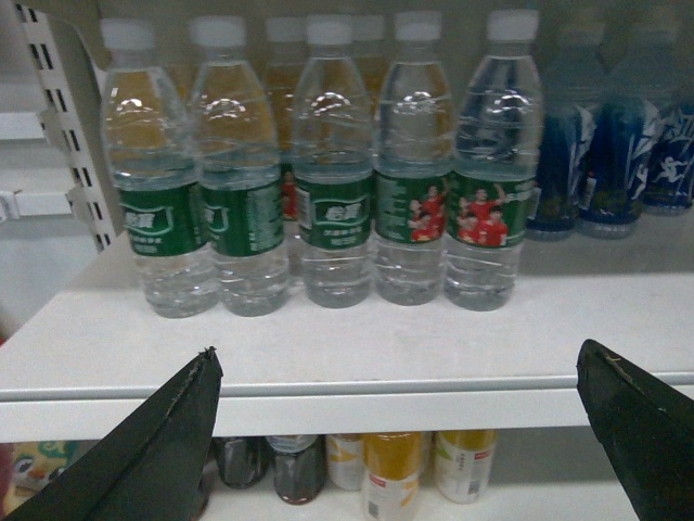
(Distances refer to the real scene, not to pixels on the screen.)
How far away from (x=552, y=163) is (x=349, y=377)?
32.1cm

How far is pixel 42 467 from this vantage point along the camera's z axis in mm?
494

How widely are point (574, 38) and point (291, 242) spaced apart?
339 mm

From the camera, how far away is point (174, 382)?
85mm

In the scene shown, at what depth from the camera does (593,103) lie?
0.432 m

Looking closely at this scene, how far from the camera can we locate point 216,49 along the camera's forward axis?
0.291m

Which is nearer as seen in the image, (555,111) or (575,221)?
(555,111)

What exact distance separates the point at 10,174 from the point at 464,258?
0.589 metres

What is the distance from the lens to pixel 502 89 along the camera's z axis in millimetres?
302

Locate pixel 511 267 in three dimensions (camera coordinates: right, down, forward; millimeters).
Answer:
(129, -3, 360)

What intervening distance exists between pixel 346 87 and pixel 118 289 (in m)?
0.289

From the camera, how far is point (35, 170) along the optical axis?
566 mm

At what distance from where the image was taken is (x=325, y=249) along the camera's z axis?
1.156 feet

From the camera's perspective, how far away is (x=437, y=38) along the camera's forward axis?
0.300 metres

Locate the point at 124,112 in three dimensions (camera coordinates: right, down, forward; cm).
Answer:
(-16.0, -11.1, 30.0)

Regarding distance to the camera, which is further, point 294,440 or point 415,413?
point 294,440

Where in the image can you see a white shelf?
(358, 347)

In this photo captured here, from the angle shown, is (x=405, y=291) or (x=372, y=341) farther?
(x=405, y=291)
